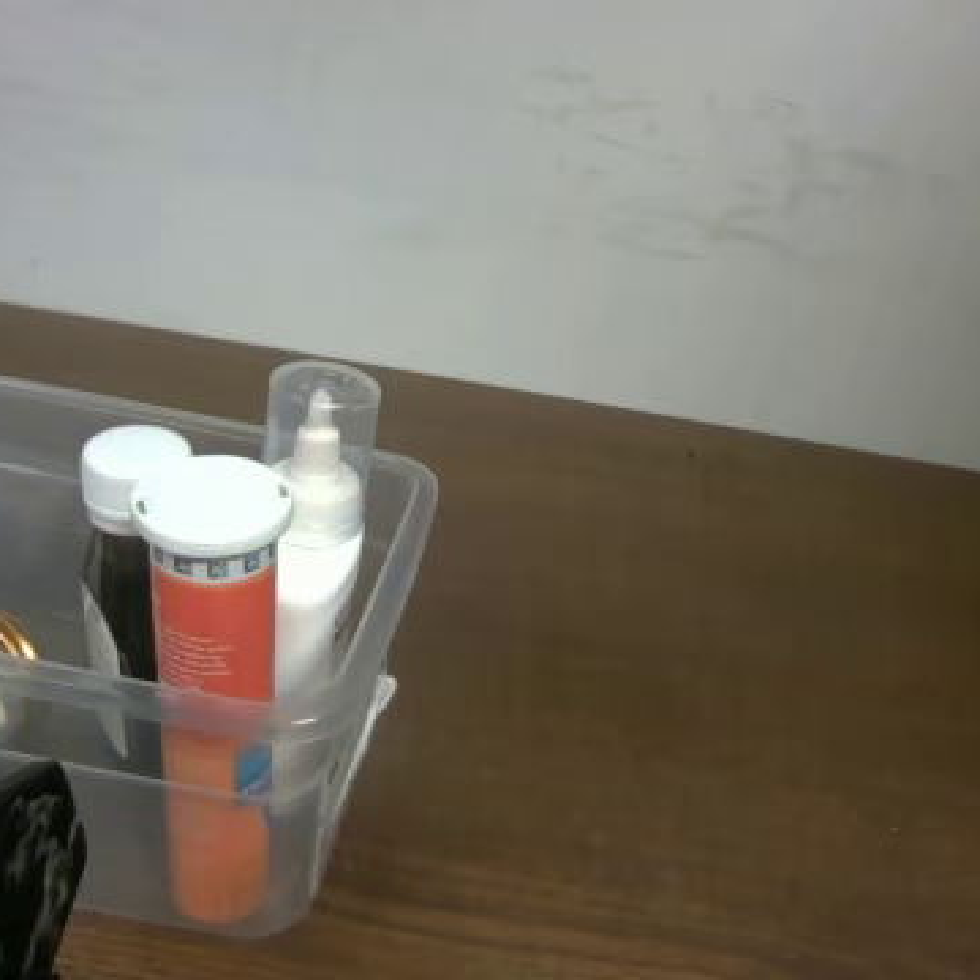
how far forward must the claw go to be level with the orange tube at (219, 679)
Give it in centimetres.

9.4 centimetres

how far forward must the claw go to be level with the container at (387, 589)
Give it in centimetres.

14.4 centimetres

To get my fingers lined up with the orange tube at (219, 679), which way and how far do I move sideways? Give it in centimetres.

6.6 centimetres to the left

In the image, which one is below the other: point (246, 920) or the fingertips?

point (246, 920)

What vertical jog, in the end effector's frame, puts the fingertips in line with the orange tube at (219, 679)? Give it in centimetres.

5.4 centimetres down

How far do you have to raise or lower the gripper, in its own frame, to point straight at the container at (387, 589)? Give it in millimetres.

59 millimetres down

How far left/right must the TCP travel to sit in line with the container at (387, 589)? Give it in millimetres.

33 millimetres to the left

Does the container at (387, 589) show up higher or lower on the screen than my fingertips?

higher

